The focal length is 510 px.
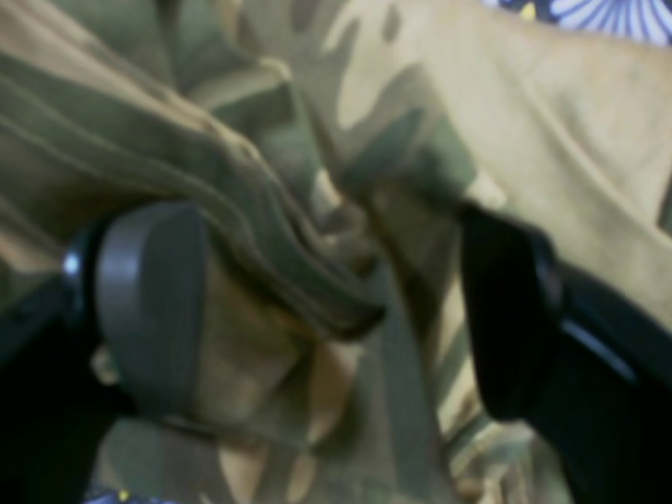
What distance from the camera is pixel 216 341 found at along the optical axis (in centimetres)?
11.5

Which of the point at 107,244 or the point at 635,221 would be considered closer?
the point at 107,244

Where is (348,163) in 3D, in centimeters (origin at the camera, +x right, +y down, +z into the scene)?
(0.3, -1.8, 10.5)

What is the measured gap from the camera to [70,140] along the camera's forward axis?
9.5 centimetres

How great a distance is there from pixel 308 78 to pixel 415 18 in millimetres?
23

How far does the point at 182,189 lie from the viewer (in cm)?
10.1

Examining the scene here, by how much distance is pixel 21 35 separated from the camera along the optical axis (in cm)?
9.2

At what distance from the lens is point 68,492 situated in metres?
0.07

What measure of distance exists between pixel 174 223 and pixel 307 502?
85 millimetres

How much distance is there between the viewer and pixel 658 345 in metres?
0.06

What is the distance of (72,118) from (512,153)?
0.09m

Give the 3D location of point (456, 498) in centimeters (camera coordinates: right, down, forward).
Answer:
(3.1, 6.4, 12.8)

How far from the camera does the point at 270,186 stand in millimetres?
101

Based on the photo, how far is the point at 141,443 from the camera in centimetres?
13.3

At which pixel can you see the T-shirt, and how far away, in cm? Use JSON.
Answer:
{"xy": [570, 131], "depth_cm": 10.3}

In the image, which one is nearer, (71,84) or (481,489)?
(71,84)

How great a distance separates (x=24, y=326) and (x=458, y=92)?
86mm

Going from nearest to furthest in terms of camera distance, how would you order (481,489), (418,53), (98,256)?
1. (98,256)
2. (418,53)
3. (481,489)
